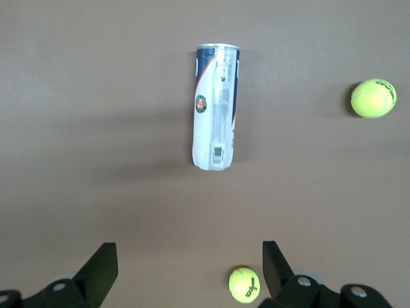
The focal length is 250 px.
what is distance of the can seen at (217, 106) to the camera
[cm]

I'd estimate 40.8 centimeters.

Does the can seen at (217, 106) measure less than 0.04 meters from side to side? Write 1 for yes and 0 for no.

0

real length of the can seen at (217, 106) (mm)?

Approximately 207 millimeters.

